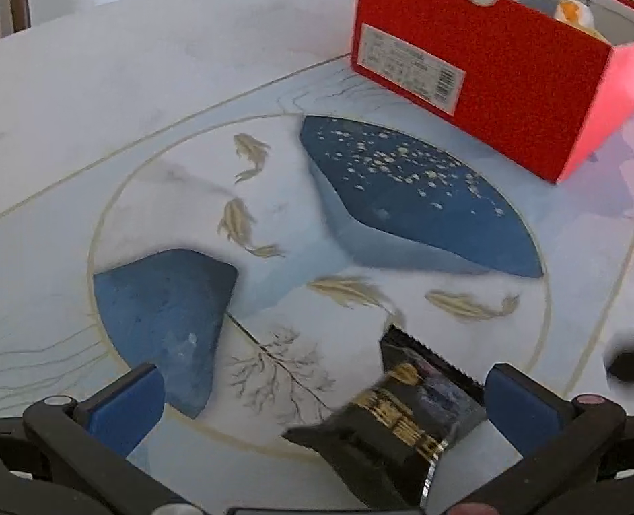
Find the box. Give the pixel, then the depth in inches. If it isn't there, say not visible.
(499, 83), 13 inches

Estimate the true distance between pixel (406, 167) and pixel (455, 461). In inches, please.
8 inches

